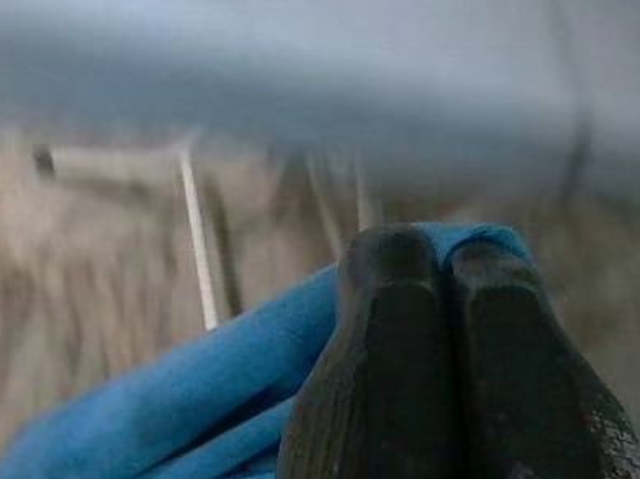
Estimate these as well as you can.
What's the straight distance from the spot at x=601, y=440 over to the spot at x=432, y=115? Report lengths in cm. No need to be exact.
22 centimetres
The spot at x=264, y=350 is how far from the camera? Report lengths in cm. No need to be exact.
11 centimetres
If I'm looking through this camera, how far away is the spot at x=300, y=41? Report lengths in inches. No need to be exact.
10 inches
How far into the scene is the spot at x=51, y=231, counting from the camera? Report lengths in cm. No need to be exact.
105 centimetres
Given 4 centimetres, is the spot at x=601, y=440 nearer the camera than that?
No
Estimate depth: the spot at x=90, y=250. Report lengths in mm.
1054 millimetres
